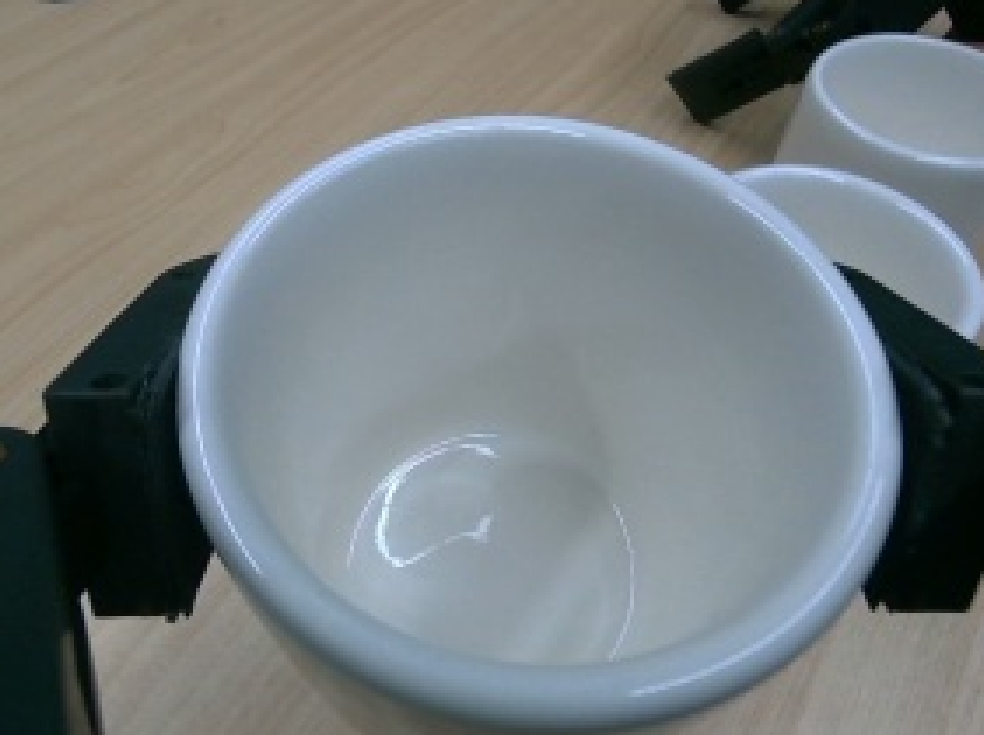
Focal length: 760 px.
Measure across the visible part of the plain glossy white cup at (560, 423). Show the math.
Physical size: about 7.1 cm
Edges: (184, 445), (894, 404)
Apparent size = sqrt((894 - 184)^2 + (445 - 404)^2) = 711 px
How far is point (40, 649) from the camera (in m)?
0.052
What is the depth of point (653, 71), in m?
0.337
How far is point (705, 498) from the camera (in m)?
0.100
